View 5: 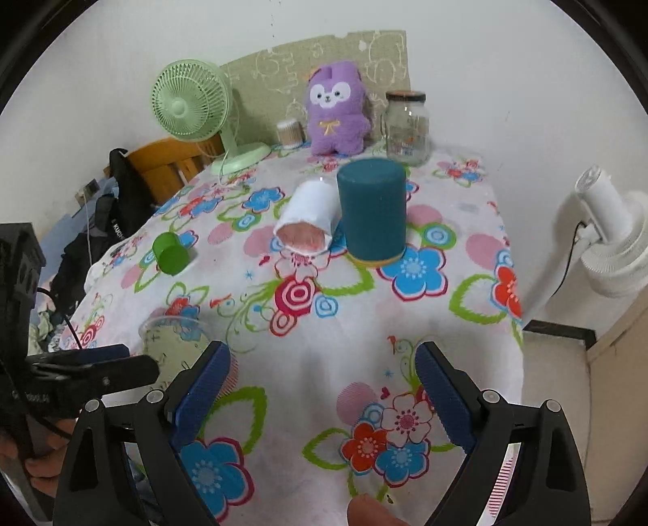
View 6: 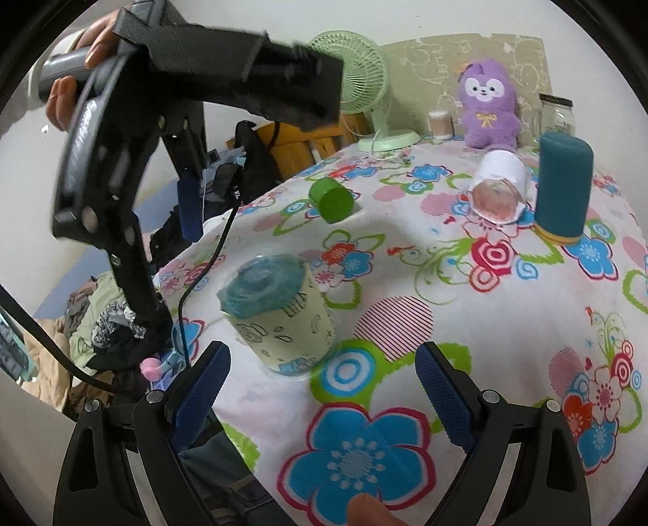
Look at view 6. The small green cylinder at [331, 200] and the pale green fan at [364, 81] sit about 34 cm from each other.
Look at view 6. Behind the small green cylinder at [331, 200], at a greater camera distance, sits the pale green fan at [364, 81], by 9 cm.
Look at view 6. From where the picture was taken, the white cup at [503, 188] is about 19 cm away.
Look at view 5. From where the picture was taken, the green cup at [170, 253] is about 30 cm away.
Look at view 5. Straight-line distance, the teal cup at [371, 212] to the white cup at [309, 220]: 7 cm.
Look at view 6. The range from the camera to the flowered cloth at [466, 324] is 16 cm.
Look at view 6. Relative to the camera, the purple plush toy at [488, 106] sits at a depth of 33 cm.
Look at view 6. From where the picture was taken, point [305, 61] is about 7 cm away.
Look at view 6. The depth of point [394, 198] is 33 cm.
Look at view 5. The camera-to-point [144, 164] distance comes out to 78 cm.
